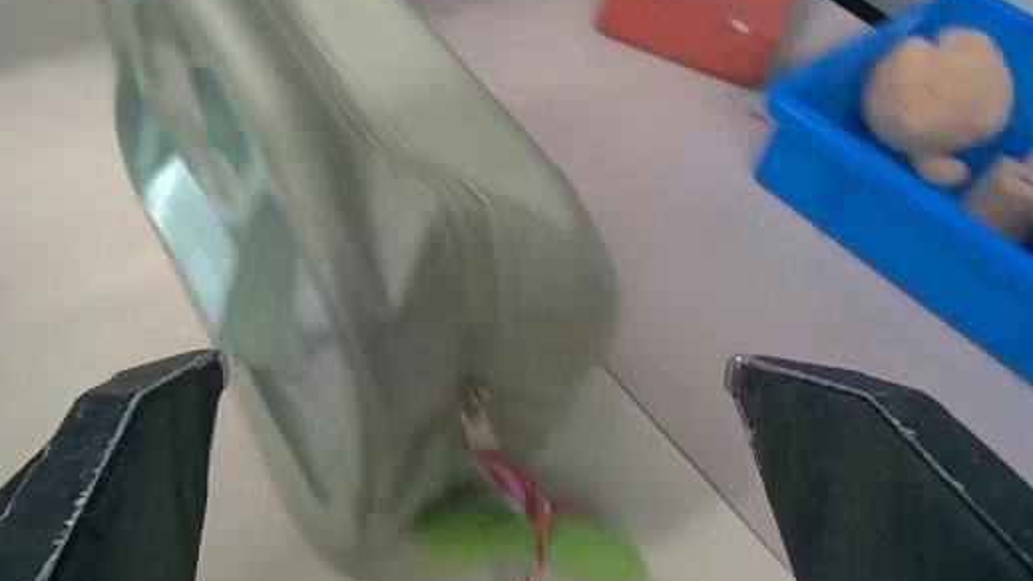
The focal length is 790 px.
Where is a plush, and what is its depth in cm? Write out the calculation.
Position in the image: (936, 96)
Edge pixels: (897, 149), (993, 40)
Size in the image = √((993 − 897)² + (149 − 40)²) = 145 px
Physical size ≈ 8.0 cm
Distance = focal length × physical size ÷ size in the image = 790 × 8.0 ÷ 145 = 43.6 cm
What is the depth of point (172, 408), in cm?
8.3
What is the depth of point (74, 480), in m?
0.066
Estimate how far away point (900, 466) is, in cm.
7.0
